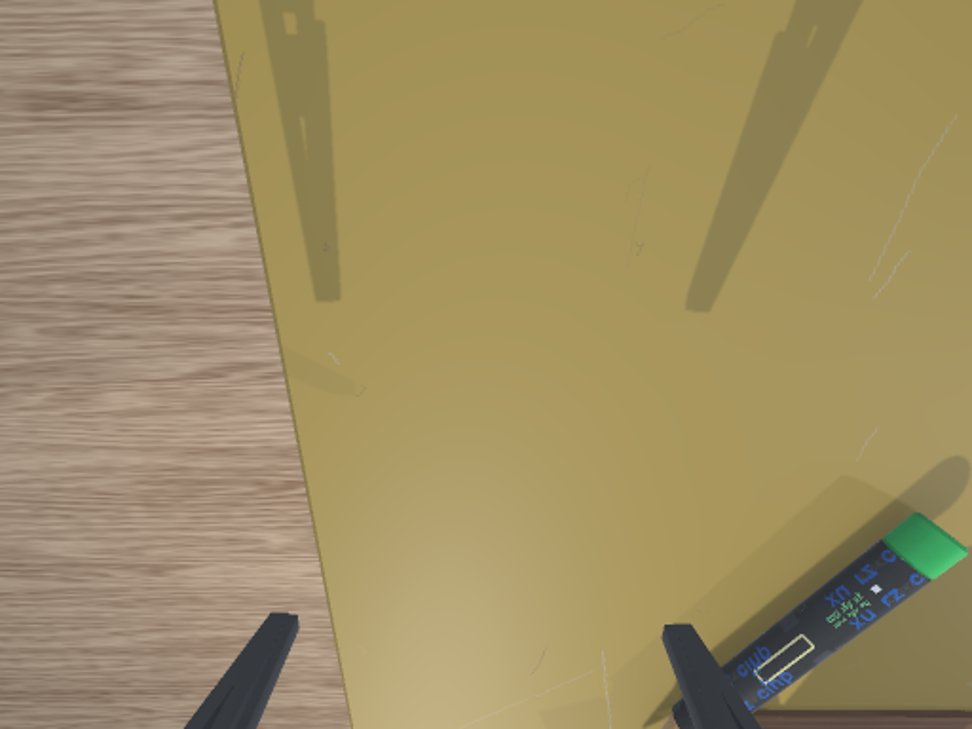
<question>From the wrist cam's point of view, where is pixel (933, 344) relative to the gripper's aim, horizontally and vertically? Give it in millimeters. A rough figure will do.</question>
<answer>123 mm to the right; 54 mm up</answer>
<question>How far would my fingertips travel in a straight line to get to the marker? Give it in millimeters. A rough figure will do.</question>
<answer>120 mm</answer>
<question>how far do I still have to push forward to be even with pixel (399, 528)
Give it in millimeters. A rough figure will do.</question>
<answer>44 mm</answer>
